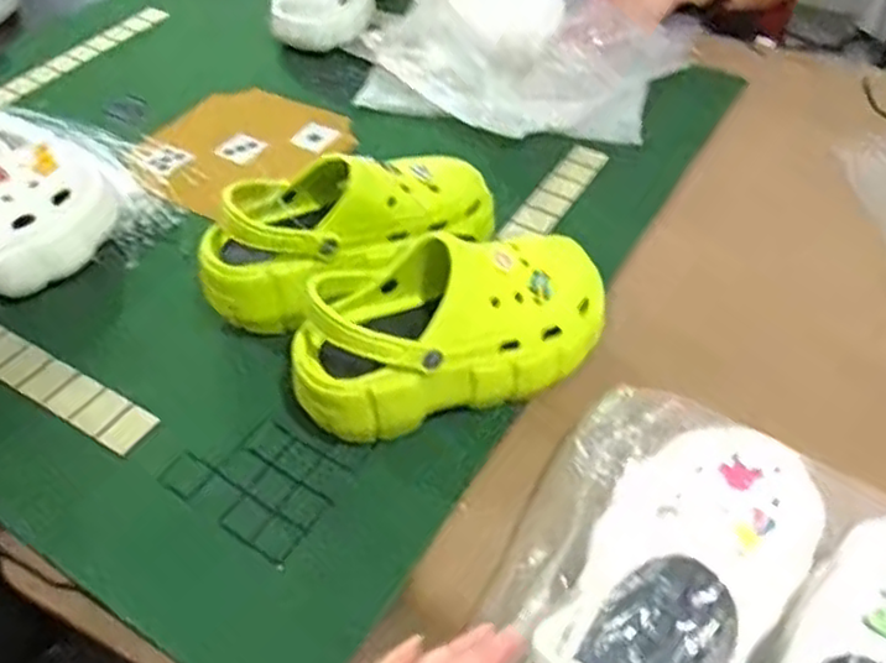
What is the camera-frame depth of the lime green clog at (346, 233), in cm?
67.2
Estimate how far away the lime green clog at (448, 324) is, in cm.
60.4
